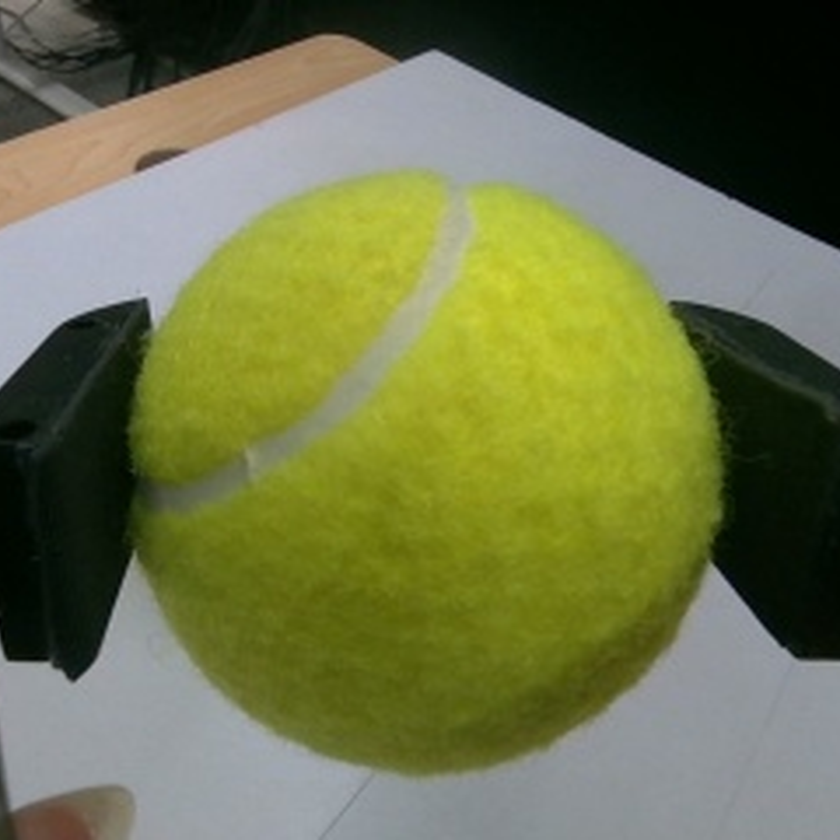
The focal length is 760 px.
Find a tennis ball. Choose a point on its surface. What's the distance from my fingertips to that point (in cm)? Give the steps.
Where the fingertips would meet: pixel (390, 387), depth ~ 10.8 cm
Tennis ball: pixel (425, 428), depth ~ 7.0 cm
Ahead = object depth - fingertip depth = 7.0 - 10.8 = -3.8 cm
Right of the fingertips ~ 0.2 cm
Down from the fingertips ~ 0.5 cm
Distance = sqrt(ahead**2 + right**2 + down**2) = sqrt((-3.8)**2 + 0.2**2 + 0.5**2) = 3.8 cm
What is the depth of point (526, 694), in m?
0.076
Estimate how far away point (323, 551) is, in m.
0.073
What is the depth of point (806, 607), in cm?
8.3
